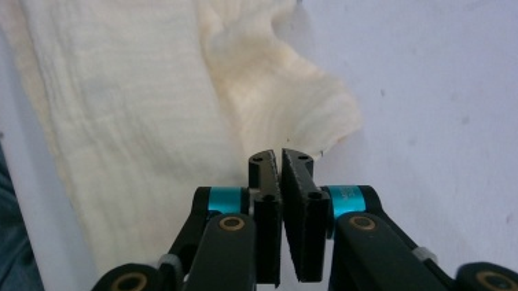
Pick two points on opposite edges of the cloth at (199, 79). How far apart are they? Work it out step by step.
True size ≈ 14.5 cm
Edges: (49, 141), (286, 44)
Size in pixels = √((286 − 49)² + (141 − 44)²) = 256 px
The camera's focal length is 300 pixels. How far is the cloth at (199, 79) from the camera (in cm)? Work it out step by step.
Distance from the camera = focal length × true size / size in pixels = 300 × 14.5 / 256 = 17.0 cm
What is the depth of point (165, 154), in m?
0.15
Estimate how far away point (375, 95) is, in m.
0.17
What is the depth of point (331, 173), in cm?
15.0
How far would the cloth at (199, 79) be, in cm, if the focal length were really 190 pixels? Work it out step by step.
Distance from the camera = focal length × true size / size in pixels = 190 × 14.5 / 256 = 10.8 cm
